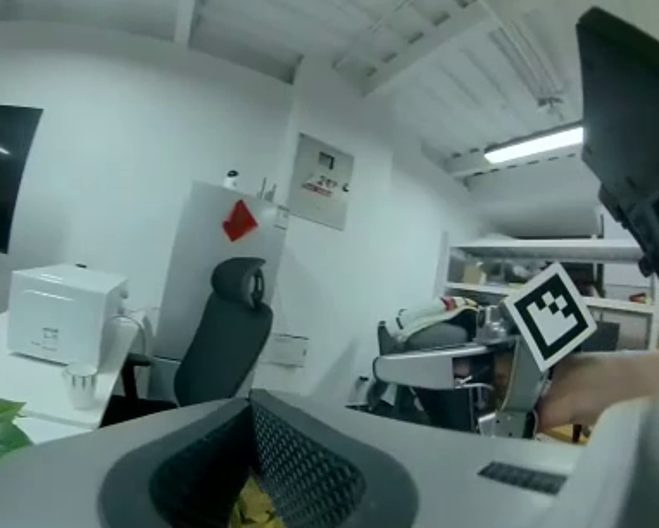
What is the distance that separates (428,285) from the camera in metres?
2.775

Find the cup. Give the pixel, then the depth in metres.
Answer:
[87, 382], 0.362 metres

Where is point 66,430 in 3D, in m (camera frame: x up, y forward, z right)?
(-0.344, 0.284, -0.488)

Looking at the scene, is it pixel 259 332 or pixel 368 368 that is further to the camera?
pixel 368 368

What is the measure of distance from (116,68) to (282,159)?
1332 millimetres

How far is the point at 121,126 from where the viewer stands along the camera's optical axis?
45.63 inches

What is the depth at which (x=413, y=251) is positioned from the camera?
8.504 ft

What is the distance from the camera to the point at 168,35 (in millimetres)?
1260

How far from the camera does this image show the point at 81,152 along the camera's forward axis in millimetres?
1029

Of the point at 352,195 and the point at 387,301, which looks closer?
the point at 352,195

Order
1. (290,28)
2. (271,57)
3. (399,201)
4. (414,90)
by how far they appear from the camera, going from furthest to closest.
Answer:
(399,201) > (414,90) > (271,57) > (290,28)

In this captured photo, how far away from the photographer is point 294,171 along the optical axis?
162.8cm

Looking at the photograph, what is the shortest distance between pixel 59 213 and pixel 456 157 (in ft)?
12.276

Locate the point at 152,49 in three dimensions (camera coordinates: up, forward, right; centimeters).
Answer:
(155.2, 122.1, -111.2)

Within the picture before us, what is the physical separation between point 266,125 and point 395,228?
56.26 inches

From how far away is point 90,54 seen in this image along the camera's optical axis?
3.189 ft

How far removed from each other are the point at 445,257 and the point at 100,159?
3.163 meters

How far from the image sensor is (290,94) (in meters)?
1.817
